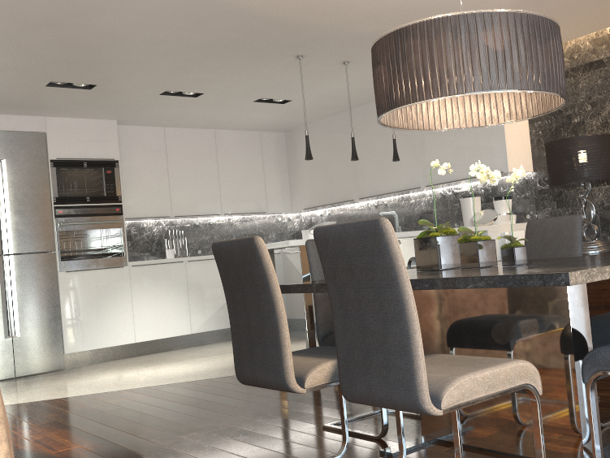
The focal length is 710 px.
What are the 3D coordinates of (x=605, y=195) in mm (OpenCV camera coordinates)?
(2544, -288, 5778)

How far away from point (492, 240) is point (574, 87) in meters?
3.67

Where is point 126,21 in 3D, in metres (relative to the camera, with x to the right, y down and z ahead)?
(-1.13, -1.34, 4.87)

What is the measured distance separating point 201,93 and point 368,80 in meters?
1.58

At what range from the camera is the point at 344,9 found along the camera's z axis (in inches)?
189

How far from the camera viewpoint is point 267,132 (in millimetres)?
9214

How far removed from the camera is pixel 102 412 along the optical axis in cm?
490

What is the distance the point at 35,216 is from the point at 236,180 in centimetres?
235

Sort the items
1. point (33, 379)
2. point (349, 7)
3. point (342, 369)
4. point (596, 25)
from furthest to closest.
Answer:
point (33, 379) > point (596, 25) > point (349, 7) > point (342, 369)

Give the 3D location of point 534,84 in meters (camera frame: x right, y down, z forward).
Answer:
(0.85, -0.54, 2.58)

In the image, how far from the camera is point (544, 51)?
2619mm

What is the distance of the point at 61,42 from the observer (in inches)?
207

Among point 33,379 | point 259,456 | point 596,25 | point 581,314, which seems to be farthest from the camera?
point 33,379

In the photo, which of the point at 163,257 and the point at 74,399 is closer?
the point at 74,399

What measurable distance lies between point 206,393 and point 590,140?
11.2 ft

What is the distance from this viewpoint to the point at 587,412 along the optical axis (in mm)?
2498

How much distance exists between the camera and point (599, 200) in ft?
19.1

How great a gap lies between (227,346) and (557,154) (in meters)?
4.18

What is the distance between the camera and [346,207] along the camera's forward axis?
349 inches

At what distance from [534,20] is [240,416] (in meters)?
2.76

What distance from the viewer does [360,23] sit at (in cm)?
510

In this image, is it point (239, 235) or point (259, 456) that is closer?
point (259, 456)
